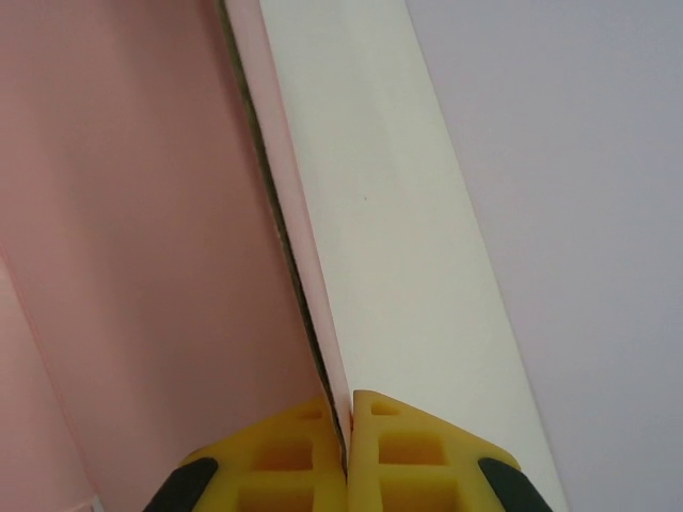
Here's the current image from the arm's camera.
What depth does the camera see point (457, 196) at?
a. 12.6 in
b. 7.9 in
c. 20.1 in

c

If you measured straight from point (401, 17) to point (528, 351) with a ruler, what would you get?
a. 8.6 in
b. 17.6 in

b

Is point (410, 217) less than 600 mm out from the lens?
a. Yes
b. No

a

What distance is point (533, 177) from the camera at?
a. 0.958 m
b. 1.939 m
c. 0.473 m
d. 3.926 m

c

